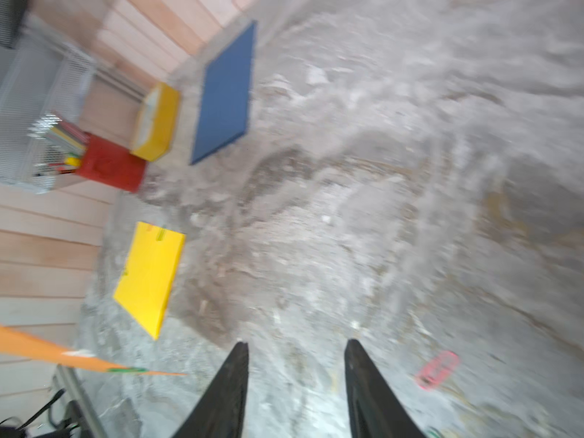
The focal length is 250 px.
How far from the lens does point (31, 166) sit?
574mm

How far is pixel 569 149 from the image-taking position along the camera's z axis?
132 mm

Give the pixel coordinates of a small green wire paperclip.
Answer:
(159, 233)

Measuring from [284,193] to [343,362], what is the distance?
0.161 m

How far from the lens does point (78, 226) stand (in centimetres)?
67.8

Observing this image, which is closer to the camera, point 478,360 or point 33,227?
point 478,360

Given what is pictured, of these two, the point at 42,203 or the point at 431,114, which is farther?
the point at 42,203

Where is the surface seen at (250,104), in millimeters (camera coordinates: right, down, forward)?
(-60, -158, 360)

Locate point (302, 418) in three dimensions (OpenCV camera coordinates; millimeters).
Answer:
(9, 149, 198)

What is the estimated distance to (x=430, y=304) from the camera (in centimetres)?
15.9

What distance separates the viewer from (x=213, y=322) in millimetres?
298

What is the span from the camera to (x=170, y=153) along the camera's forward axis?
0.515 metres

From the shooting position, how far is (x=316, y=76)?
11.07 inches

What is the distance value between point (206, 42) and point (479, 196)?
0.602 m

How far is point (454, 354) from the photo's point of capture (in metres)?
0.145

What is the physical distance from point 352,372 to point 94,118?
90.0cm

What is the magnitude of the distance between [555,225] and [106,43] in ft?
2.849
